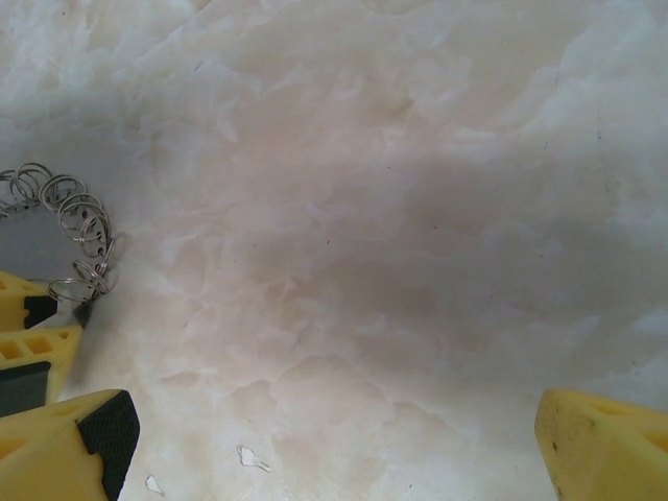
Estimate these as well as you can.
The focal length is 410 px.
> What's nearer the camera in this picture, the spot at pixel 444,123 or the spot at pixel 91,182? Answer in a sentence.
It looks like the spot at pixel 444,123 is nearer.
> Find the distance between the spot at pixel 510,139 and the camera. Tell me briefly.
Looks like 0.149 m.
> Where along the depth axis is the spot at pixel 134,182, counting from the camera? Answer in a sentence.
It's 0.222 m away.
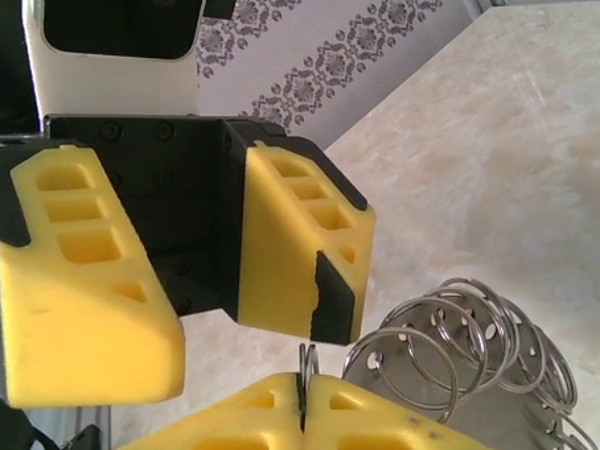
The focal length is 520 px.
> What's nearer the camera in this picture, the spot at pixel 505,243 or the spot at pixel 399,147? Answer in a sentence.
It looks like the spot at pixel 505,243 is nearer.
> Find the distance between the spot at pixel 324,259 and the camera. Tell me briefly.
Looks like 0.122 m.
> Where along the depth axis is the spot at pixel 598,312, counting from the camera? Answer in a sentence.
It's 0.312 m away.
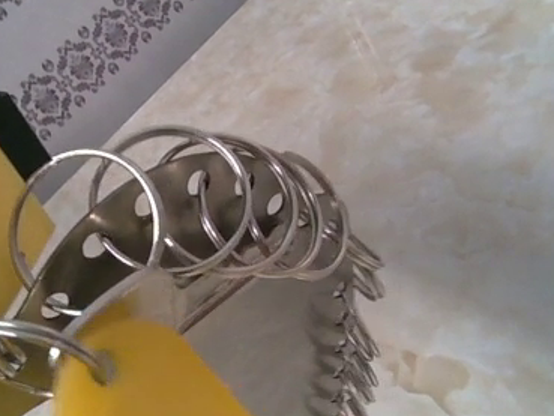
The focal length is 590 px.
> What's nearer the camera in this picture, the spot at pixel 506,263 or the spot at pixel 273,8? Answer in a sentence.
It looks like the spot at pixel 506,263 is nearer.
> Find the distance between the spot at pixel 156,120 and the camera. Tell me briefly.
Looks like 0.673 m.
> Where along the depth axis is the spot at pixel 41,341, counting from the camera? Answer in a sentence.
It's 0.068 m away.
